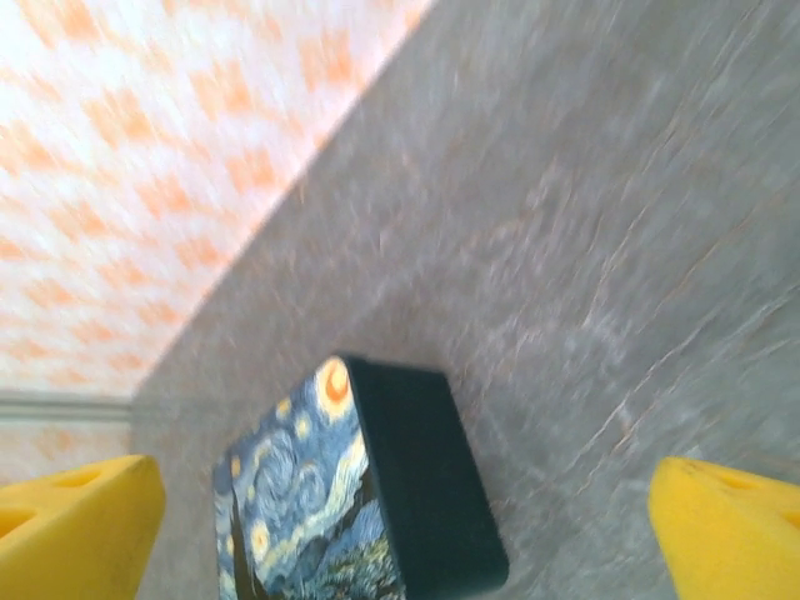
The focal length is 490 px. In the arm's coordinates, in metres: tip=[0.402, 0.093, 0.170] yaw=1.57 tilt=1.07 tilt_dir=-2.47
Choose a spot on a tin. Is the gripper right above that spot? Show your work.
Tin: pixel (374, 501)
Going straight down, the gripper lands at: (701, 461)
Gap right in the picture ~ -0.111 m
Gap up in the picture ~ -0.018 m
Picture right, in the arm's axes = (cos(yaw), sin(yaw)) = (cos(1.57), sin(1.57)) = (0.001, 1.000)
Picture up, in the arm's axes = (-sin(yaw), cos(yaw)) = (-1.000, 0.001)
Move = gap right * picture right + gap up * picture up = -0.111 * (0.001, 1.000) + (-0.018) * (-1.000, 0.001) = (0.018, -0.111) m
Goal = tip + move = (0.402, 0.093) + (0.018, -0.111) = (0.420, -0.018) m
Distance to move = sqrt(0.018**2 + (-0.111)**2) = 0.112 m
Lined up (within 0.02 m)? 0.112 >= 0.02, so no
